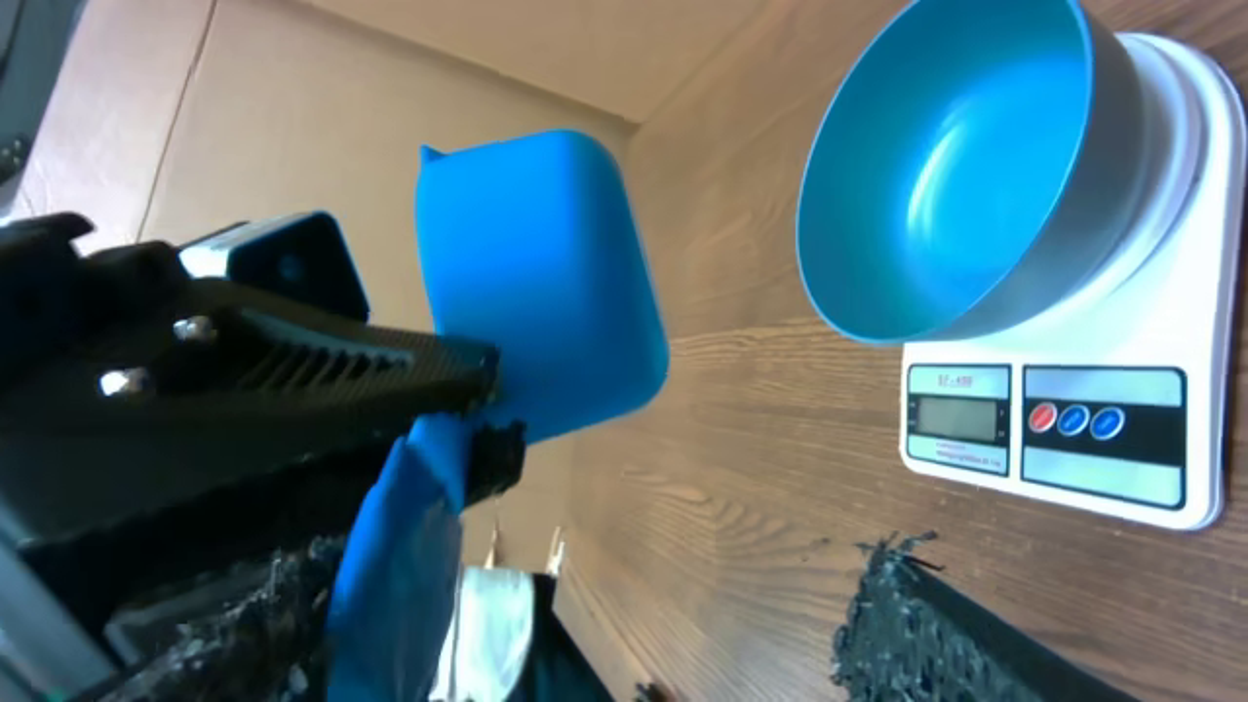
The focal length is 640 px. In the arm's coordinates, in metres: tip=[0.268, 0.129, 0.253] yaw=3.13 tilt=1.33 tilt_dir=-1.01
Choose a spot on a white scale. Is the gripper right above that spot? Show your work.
White scale: at (1170, 293)
Spot straight below the gripper: right of the picture
Error right in the picture: about -0.006 m
Error up in the picture: about 0.128 m
Picture right, in the arm's axes = (cos(yaw), sin(yaw)) = (cos(3.13), sin(3.13)) = (-1.000, 0.012)
Picture up, in the arm's axes = (-sin(yaw), cos(yaw)) = (-0.012, -1.000)
Move = error right * picture right + error up * picture up = -0.006 * (-1.000, 0.012) + 0.128 * (-0.012, -1.000) = (0.004, -0.128) m
New position = tip + move = (0.268, 0.129) + (0.004, -0.128) = (0.272, 0.001) m
Length of the move = sqrt(0.004^2 + (-0.128)^2) = 0.128 m
Lined up (within 0.02 m)? 0.128 >= 0.02, so no
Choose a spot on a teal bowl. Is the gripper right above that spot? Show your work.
Teal bowl: at (958, 176)
Spot straight below the gripper: right of the picture
Error right in the picture: about -0.062 m
Error up in the picture: about 0.235 m
Picture right, in the arm's axes = (cos(yaw), sin(yaw)) = (cos(3.13), sin(3.13)) = (-1.000, 0.012)
Picture up, in the arm's axes = (-sin(yaw), cos(yaw)) = (-0.012, -1.000)
Move = error right * picture right + error up * picture up = -0.062 * (-1.000, 0.012) + 0.235 * (-0.012, -1.000) = (0.059, -0.236) m
New position = tip + move = (0.268, 0.129) + (0.059, -0.236) = (0.327, -0.107) m
Length of the move = sqrt(0.059^2 + (-0.236)^2) = 0.243 m
Lined up (within 0.02 m)? 0.243 >= 0.02, so no
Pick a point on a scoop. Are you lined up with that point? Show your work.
Scoop: at (537, 283)
Spot straight below the gripper: right of the picture
Error right in the picture: about -0.014 m
Error up in the picture: about 0.060 m
Picture right, in the arm's axes = (cos(yaw), sin(yaw)) = (cos(3.13), sin(3.13)) = (-1.000, 0.012)
Picture up, in the arm's axes = (-sin(yaw), cos(yaw)) = (-0.012, -1.000)
Move = error right * picture right + error up * picture up = -0.014 * (-1.000, 0.012) + 0.060 * (-0.012, -1.000) = (0.013, -0.060) m
New position = tip + move = (0.268, 0.129) + (0.013, -0.060) = (0.281, 0.069) m
Length of the move = sqrt(0.013^2 + (-0.060)^2) = 0.061 m
Lined up (within 0.02 m)? 0.061 >= 0.02, so no
